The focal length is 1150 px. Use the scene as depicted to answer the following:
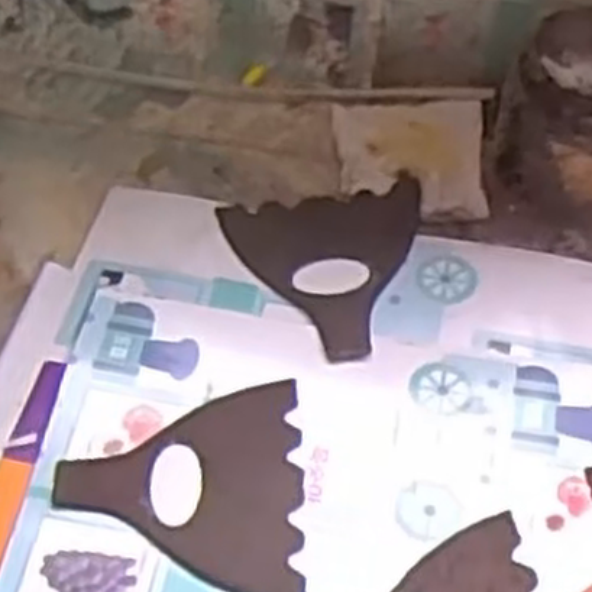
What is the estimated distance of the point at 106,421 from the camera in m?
0.669

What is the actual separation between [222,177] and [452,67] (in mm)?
185

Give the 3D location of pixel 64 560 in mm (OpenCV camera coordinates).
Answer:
(-122, 140, 616)

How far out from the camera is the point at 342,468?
0.664 metres

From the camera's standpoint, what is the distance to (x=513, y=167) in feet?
2.515

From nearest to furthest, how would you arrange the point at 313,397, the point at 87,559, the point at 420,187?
1. the point at 87,559
2. the point at 313,397
3. the point at 420,187

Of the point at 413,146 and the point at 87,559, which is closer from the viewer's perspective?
the point at 87,559

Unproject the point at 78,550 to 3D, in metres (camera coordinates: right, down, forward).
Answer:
(-0.115, 0.135, 0.620)

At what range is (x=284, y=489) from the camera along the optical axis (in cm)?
65.4

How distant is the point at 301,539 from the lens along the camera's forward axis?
0.635 meters

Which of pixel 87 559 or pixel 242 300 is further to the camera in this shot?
pixel 242 300

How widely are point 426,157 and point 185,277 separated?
192 millimetres

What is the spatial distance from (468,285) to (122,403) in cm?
23.2

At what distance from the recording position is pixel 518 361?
70.9 cm

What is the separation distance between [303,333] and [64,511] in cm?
18.0

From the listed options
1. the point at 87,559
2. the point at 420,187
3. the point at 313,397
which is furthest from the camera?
the point at 420,187

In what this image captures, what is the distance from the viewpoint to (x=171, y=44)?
83.5 cm

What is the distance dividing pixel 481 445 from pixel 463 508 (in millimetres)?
43

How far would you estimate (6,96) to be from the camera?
83.6 centimetres

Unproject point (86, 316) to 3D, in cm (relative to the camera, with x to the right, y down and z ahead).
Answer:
(-12.9, 1.2, 71.3)

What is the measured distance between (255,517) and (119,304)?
0.164m

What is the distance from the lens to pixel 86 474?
646 millimetres
